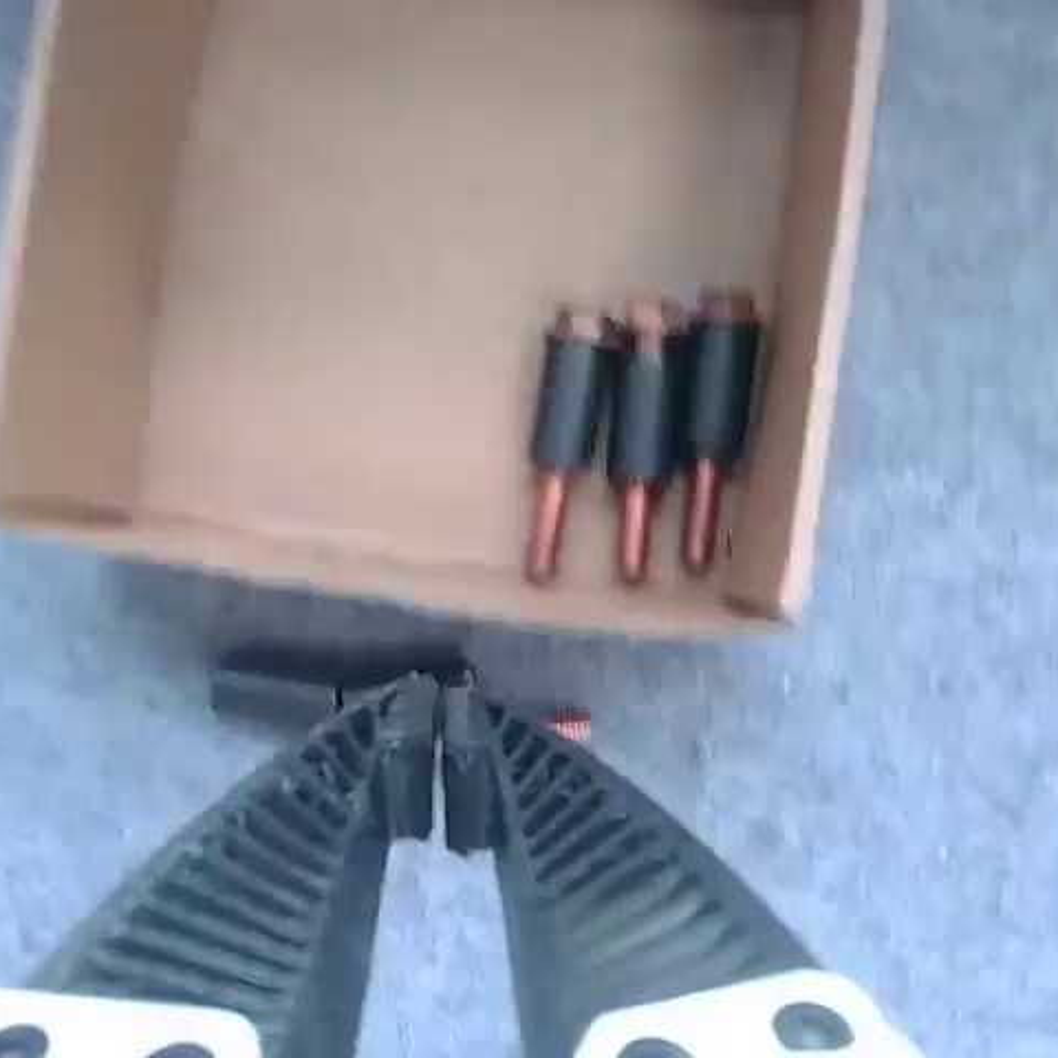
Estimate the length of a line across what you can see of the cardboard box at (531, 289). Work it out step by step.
Physical size: about 19.0 cm
Edge pixels: (3, 222), (842, 329)
Size in the image = sqrt((842 - 3)^2 + (329 - 222)^2) = 846 px
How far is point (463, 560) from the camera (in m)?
0.282
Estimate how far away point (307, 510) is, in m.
0.287
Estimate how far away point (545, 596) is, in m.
0.251
